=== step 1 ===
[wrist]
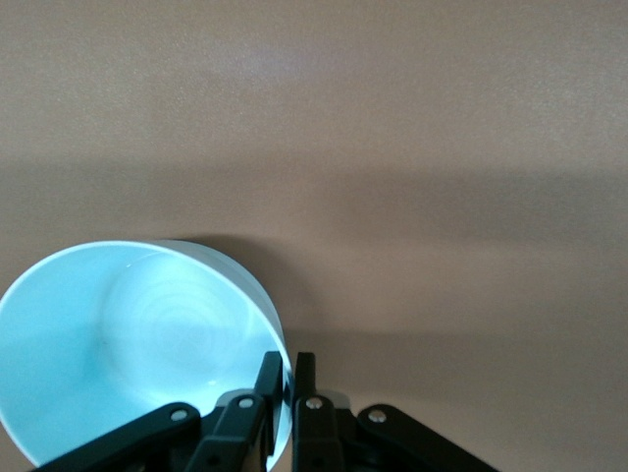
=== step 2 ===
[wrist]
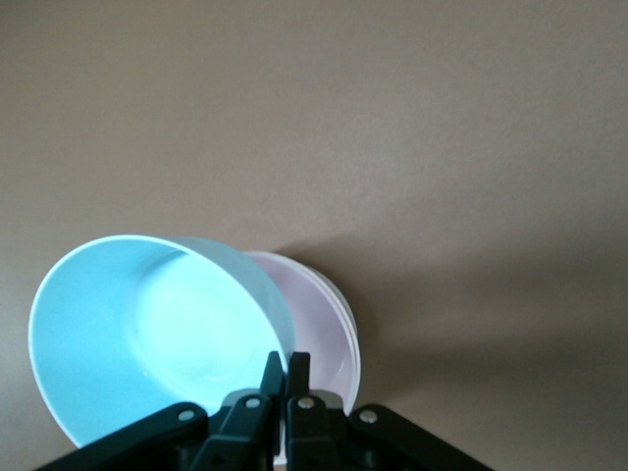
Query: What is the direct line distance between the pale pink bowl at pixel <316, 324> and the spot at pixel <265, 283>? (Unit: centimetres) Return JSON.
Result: {"value_cm": 9.7}
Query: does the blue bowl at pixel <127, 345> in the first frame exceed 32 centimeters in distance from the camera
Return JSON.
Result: {"value": false}
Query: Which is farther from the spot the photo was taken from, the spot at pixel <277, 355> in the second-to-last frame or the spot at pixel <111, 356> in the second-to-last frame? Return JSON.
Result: {"value": "spot at pixel <111, 356> in the second-to-last frame"}
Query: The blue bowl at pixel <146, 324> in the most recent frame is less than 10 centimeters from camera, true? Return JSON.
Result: {"value": false}
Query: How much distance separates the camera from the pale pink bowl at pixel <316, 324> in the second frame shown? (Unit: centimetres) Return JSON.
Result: {"value_cm": 24.3}
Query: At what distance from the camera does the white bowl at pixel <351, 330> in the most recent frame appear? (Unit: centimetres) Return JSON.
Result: {"value_cm": 22.7}
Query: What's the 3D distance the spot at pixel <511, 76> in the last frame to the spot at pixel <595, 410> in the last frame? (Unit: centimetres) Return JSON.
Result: {"value_cm": 18.7}
